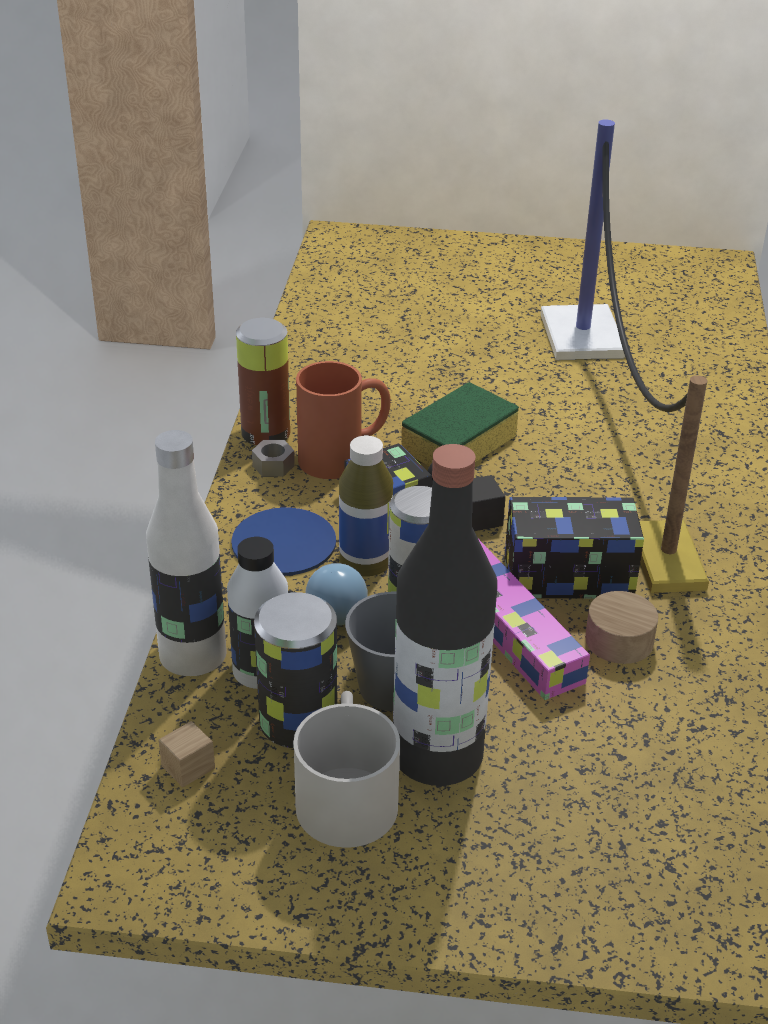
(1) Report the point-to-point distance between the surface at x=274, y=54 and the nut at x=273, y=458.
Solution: 3.58 m
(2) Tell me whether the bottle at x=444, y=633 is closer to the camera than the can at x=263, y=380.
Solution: yes
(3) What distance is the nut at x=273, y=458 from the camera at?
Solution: 1.48 m
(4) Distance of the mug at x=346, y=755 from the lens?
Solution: 1.16 m
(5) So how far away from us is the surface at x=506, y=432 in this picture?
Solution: 1.54 m
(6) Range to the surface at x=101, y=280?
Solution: 3.16 m
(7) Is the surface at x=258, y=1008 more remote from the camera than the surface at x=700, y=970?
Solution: yes
